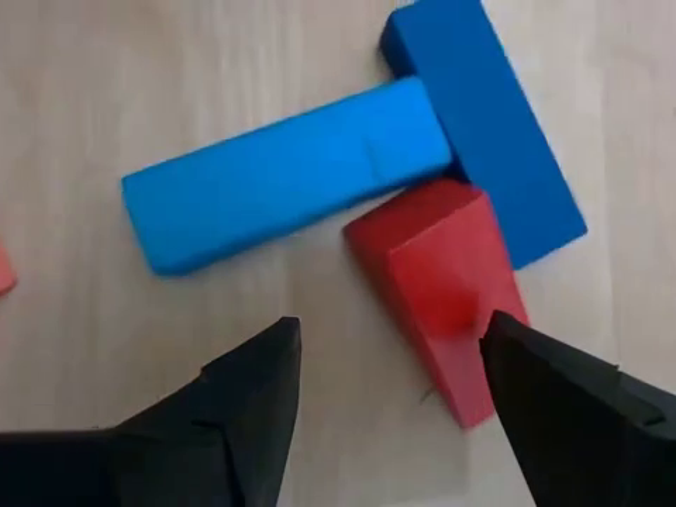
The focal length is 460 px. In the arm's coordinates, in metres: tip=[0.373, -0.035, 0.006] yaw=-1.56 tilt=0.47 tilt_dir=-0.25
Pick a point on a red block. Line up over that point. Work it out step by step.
Red block: pixel (438, 297)
Where the gripper would land: (380, 330)
Error right in the image ~ 0.010 m
Error up in the image ~ 0.009 m
Image right, in the arm's axes = (cos(yaw), sin(yaw)) = (cos(-1.56), sin(-1.56)) = (0.011, -1.000)
Image up, in the arm's axes = (-sin(yaw), cos(yaw)) = (1.000, 0.011)
Move = error right * image right + error up * image up = 0.010 * (0.011, -1.000) + 0.009 * (1.000, 0.011) = (0.009, -0.010) m
Goal = tip + move = (0.373, -0.035) + (0.009, -0.010) = (0.382, -0.045) m
Distance to move = sqrt(0.009**2 + (-0.010)**2) = 0.013 m
Lined up already (within 0.02 m)? 0.013 < 0.02, so yes
